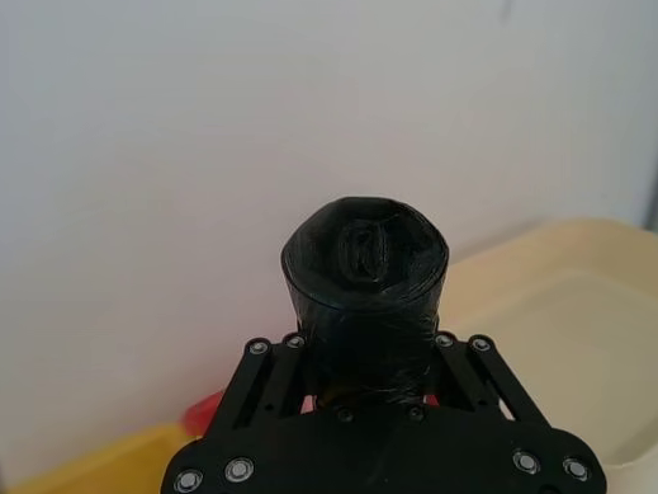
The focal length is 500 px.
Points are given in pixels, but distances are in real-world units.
The Euclidean distance from the spot at pixel (99, 139) to the spot at pixel (342, 471) measures 0.26 m.
The Euclidean distance from the spot at pixel (232, 128) to the spot at pixel (282, 424) measures 0.26 m.
The Euclidean distance from the spot at pixel (184, 354) to the spot at pixel (265, 17) measures 0.26 m.
From where the picture was taken, the spot at pixel (265, 17) is about 0.32 m away.
